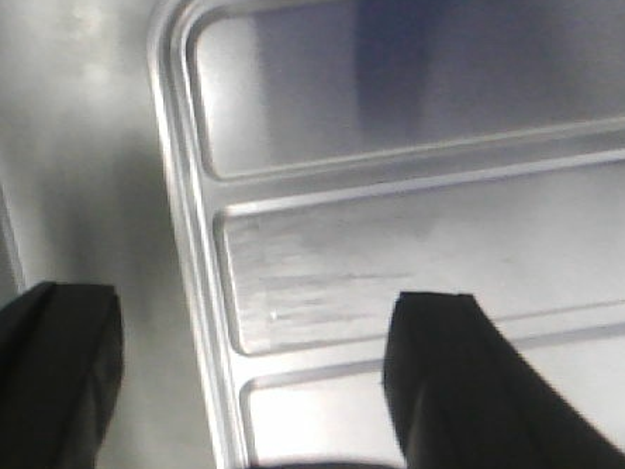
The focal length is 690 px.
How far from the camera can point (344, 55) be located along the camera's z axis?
5.94 inches

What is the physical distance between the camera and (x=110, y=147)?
161mm

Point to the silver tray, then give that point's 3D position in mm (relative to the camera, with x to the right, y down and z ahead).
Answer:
(442,120), at (30, -26, 162)

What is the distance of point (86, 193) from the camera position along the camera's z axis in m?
0.165

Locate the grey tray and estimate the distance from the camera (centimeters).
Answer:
(78, 92), 15.5 centimeters

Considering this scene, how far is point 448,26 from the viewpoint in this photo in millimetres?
153

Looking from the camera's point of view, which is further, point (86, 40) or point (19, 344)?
point (86, 40)

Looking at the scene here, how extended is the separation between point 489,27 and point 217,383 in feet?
0.354

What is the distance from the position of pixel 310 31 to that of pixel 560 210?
0.074 m

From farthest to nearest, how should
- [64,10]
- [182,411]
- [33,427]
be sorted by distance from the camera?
[182,411]
[64,10]
[33,427]

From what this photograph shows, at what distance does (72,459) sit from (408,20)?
0.367ft

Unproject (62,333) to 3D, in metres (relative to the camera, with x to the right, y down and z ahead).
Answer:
(-0.035, 0.014, 0.097)

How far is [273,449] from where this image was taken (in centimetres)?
18.9

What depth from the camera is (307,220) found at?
0.549ft

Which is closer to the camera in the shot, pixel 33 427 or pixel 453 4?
pixel 33 427

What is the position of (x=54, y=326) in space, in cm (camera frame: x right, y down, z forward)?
(-3.7, 1.3, 9.9)

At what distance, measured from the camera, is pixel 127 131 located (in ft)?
0.522

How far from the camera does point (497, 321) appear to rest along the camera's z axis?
0.177 metres
